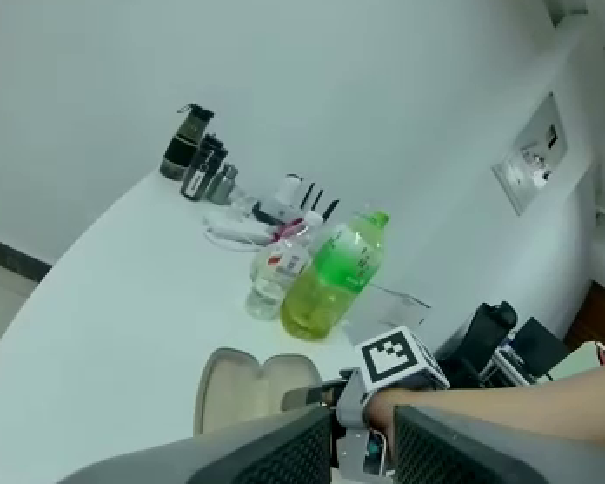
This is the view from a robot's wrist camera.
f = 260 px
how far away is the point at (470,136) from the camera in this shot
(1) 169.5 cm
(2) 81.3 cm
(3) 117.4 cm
3
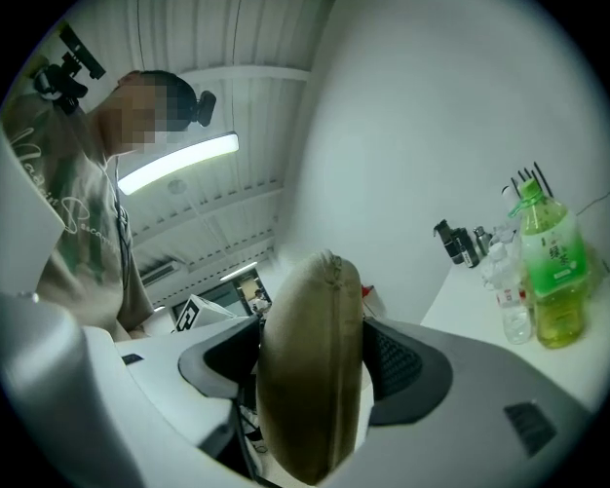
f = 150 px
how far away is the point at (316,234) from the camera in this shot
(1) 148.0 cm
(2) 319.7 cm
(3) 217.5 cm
3
